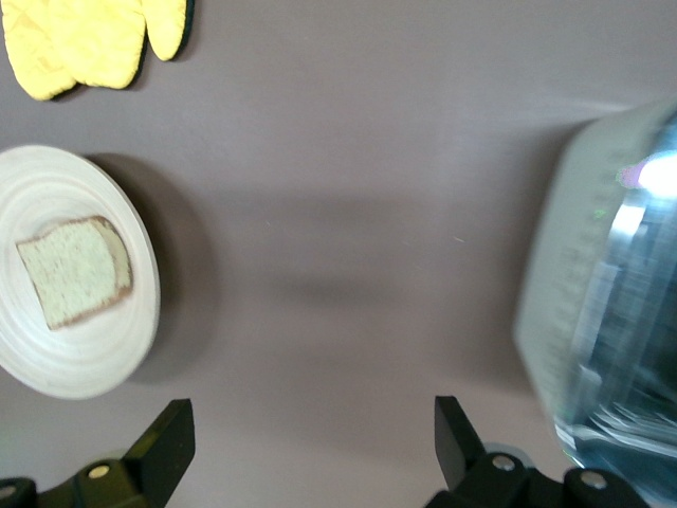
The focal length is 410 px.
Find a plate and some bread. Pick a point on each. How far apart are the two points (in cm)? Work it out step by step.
Plate: at (50, 187), depth ≈ 49.2 cm
Bread: at (78, 267), depth ≈ 49.7 cm
Gap across the image ≈ 10.2 cm
Depth gap = 49.7 − 49.2 = 0.5 cm
Total distance = √(gap across the image² + depth gap²) = √(10.2² + 0.5²) = 10.2 cm
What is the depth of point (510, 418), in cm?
43.6
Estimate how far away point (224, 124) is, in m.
0.45
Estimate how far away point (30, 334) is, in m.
0.55
